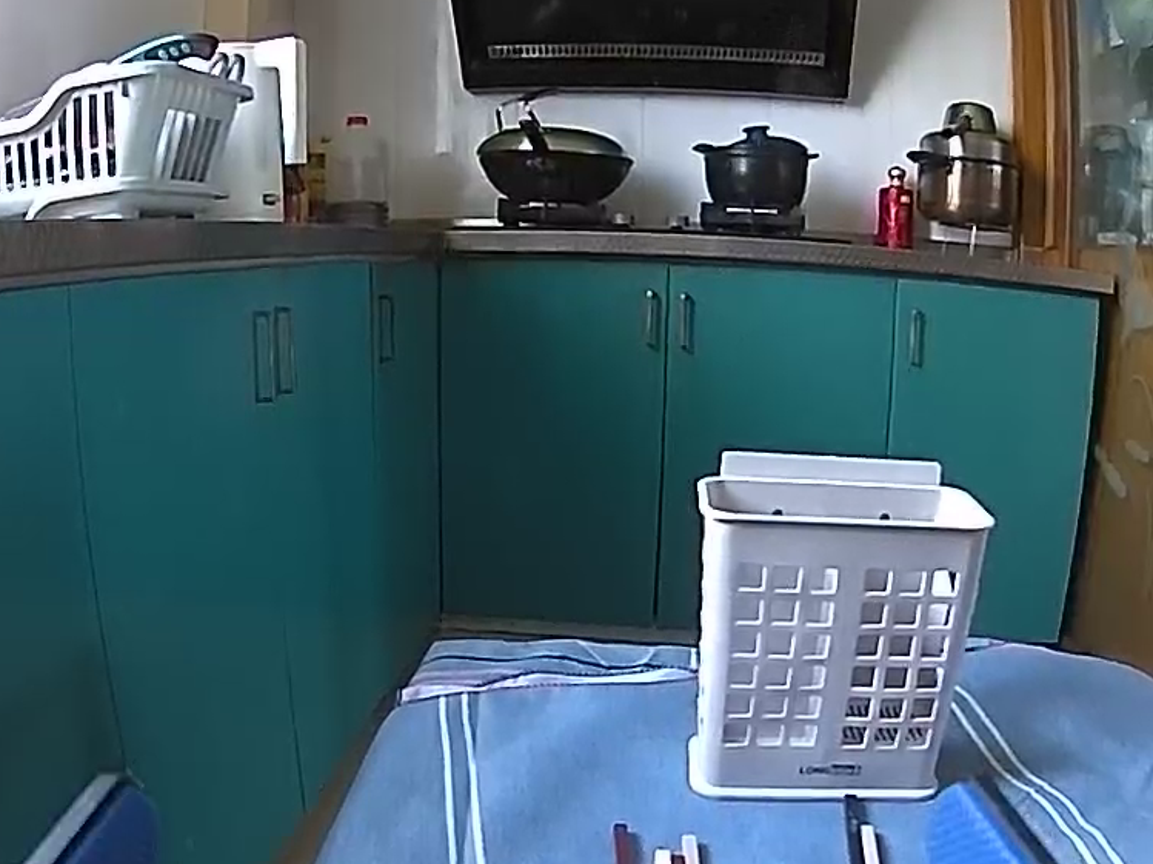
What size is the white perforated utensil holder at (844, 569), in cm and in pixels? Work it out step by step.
Real size ≈ 18.4 cm
Edges: (836, 794), (846, 457)
Size in pixels = √((846 - 836)² + (794 - 457)²) = 337 px
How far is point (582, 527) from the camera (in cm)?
182.1
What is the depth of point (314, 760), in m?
1.23
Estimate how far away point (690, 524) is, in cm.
179.2
